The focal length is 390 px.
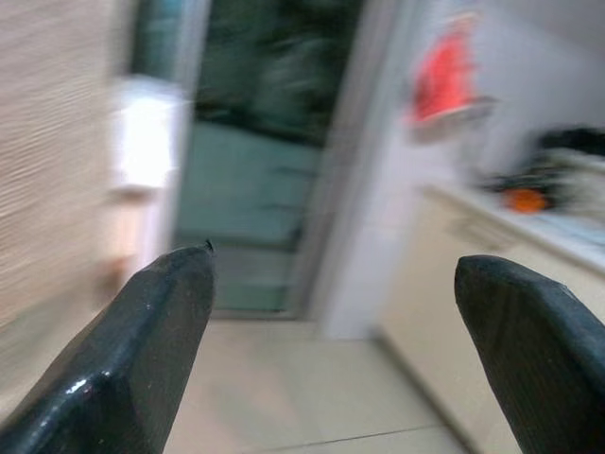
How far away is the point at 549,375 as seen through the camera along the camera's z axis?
6.6 cm

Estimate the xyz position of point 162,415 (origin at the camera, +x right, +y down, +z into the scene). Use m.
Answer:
(-0.026, 0.035, 0.070)

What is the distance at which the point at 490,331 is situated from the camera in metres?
0.085

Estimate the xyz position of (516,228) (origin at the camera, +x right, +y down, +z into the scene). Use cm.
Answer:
(53.0, 0.8, 94.9)

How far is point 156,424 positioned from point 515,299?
7.2 centimetres

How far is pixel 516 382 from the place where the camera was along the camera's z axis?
2.92 inches

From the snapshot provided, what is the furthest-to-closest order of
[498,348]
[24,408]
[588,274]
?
[588,274] → [498,348] → [24,408]

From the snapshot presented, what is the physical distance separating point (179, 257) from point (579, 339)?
7.7 cm

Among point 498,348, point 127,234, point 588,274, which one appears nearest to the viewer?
point 498,348

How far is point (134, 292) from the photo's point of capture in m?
0.070

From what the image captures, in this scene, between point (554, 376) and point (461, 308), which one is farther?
point (461, 308)

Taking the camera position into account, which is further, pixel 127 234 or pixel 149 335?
pixel 127 234

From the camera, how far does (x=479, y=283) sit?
0.089 metres

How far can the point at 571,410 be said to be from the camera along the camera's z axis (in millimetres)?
62

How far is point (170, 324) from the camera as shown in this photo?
2.78 inches

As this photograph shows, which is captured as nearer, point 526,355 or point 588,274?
point 526,355

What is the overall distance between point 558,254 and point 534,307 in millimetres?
992

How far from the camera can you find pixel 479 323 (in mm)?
89

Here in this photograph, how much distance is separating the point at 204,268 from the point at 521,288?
68 millimetres

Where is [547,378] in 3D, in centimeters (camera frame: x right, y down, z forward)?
(4.2, 2.7, 6.6)

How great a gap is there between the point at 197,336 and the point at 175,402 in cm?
1.6

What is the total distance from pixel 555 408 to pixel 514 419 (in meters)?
0.013

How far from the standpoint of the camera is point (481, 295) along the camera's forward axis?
88 millimetres
